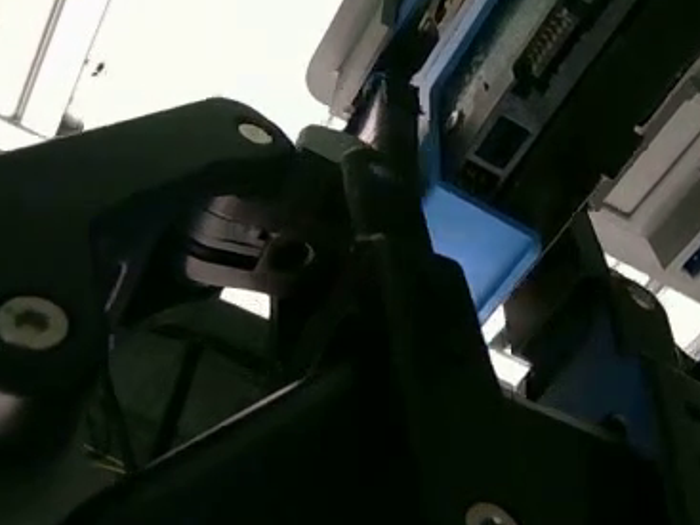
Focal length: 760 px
As far as I can tell, the spot at (485, 291) is 12.3 cm from the camera.
Between the spot at (426, 487) and the spot at (468, 98), the greater distance from the camera belongs to the spot at (468, 98).
The camera is separated from the spot at (197, 220) by 10.0 cm.
As far as I can tell, the spot at (580, 235) is 13.3 cm from the camera.
The spot at (491, 275) is farther from the camera than the spot at (622, 428) by 2.7 cm.
